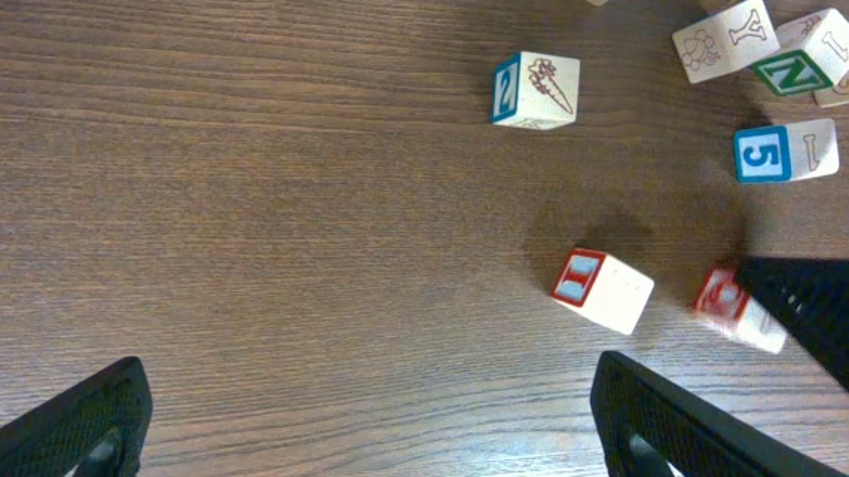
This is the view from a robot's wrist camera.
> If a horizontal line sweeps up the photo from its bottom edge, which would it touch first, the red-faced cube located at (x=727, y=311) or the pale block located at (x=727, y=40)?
the red-faced cube
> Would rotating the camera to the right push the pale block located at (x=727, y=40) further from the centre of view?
no
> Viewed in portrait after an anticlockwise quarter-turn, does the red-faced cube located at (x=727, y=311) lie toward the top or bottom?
top
